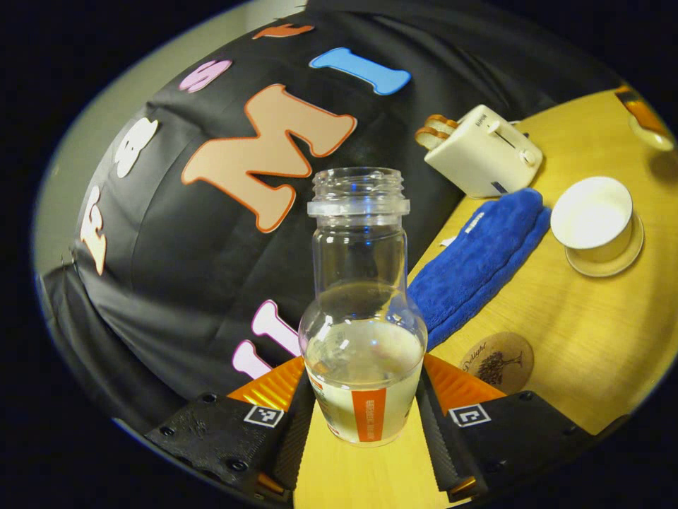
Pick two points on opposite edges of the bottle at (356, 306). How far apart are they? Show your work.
True span ≈ 4.6 cm
Edges: (308, 306), (416, 306)
Apparent span = 416 − 308 = 108 px
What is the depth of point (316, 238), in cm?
8.4
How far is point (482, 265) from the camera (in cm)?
26.1
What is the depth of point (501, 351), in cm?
18.3
